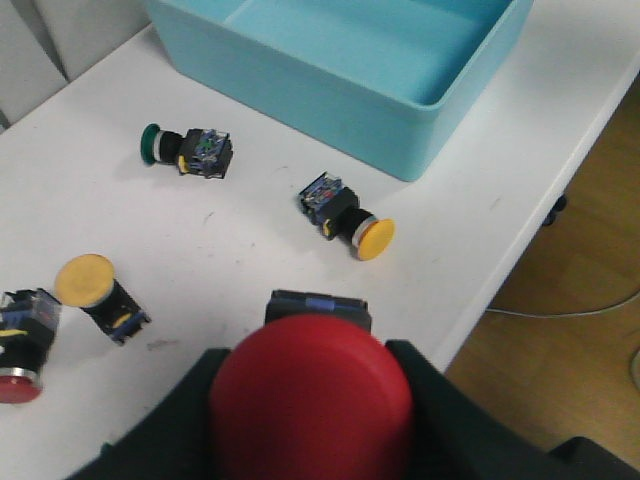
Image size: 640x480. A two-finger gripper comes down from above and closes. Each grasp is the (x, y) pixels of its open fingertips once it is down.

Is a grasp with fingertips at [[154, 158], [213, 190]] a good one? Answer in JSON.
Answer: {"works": false, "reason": "finger_hits_object"}

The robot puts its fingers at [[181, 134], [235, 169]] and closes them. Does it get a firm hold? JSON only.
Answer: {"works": true}

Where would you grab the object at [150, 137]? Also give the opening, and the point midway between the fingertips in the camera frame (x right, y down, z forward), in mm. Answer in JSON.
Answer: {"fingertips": [[177, 131], [209, 187]], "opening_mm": 77, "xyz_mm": [-118, -56, 457]}

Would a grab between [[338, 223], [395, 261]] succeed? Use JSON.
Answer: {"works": false, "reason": "finger_hits_object"}

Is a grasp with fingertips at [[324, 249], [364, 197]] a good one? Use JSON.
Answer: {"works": true}

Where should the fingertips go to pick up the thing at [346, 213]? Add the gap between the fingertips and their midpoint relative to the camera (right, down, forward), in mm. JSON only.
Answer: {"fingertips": [[317, 245], [368, 203]], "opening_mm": 58, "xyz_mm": [19, 5, 411]}

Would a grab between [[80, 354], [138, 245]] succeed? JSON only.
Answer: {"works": true}

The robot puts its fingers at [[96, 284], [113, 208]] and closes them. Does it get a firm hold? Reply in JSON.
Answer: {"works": false, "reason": "finger_hits_object"}

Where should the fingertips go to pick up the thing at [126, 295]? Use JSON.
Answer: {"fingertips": [[71, 329], [136, 264]]}

